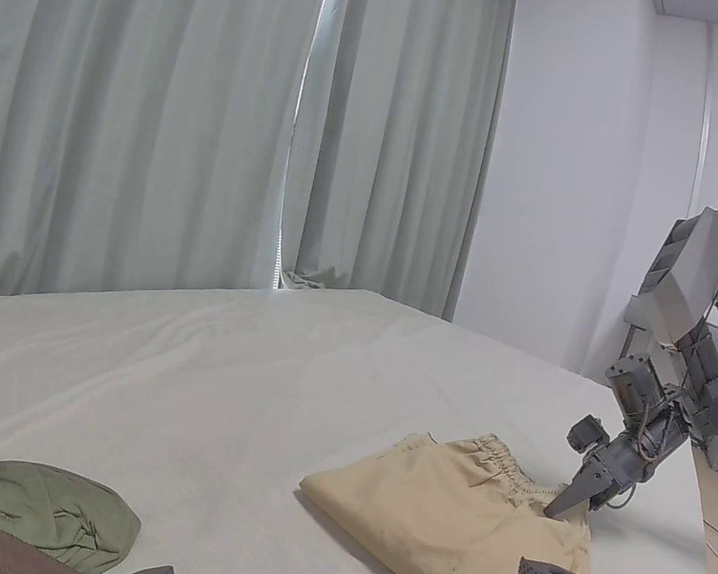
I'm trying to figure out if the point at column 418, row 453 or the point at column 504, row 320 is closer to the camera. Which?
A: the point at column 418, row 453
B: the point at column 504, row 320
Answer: A
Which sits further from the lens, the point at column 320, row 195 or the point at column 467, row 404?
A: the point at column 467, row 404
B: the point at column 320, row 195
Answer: B
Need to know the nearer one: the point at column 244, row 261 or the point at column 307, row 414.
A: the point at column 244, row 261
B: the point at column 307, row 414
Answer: B
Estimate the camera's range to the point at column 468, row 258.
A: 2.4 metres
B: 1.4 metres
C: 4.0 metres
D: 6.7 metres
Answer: A
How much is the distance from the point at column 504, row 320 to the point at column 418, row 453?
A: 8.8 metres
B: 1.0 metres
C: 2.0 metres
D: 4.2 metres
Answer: C
